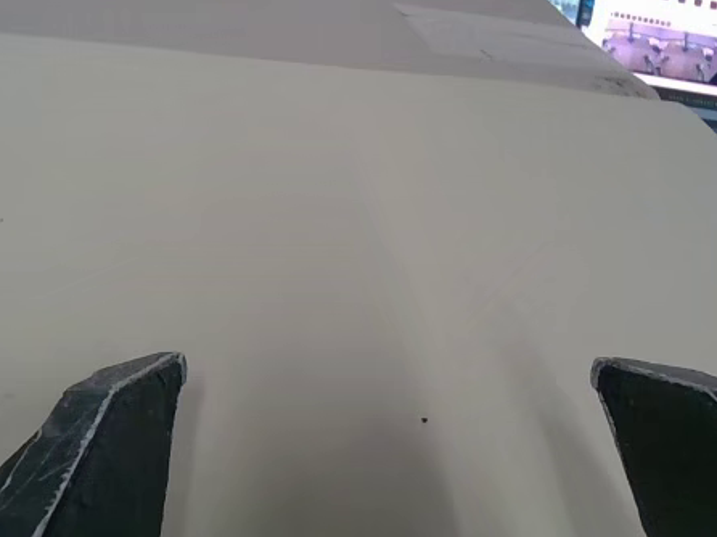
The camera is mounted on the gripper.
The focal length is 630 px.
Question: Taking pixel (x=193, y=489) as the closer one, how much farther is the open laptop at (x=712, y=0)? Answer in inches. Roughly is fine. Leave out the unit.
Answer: 24

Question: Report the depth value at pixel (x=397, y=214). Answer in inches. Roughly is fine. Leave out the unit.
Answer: 7

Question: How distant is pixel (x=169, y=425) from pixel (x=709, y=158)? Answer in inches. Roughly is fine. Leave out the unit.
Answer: 9

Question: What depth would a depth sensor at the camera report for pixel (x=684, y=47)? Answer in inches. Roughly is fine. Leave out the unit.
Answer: 28

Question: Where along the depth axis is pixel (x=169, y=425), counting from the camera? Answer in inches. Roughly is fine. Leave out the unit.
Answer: 4

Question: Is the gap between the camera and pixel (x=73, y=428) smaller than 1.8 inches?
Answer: no

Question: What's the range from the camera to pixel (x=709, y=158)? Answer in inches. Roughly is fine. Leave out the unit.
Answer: 9

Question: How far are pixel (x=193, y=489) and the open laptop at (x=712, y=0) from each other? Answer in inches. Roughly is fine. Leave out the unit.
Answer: 32

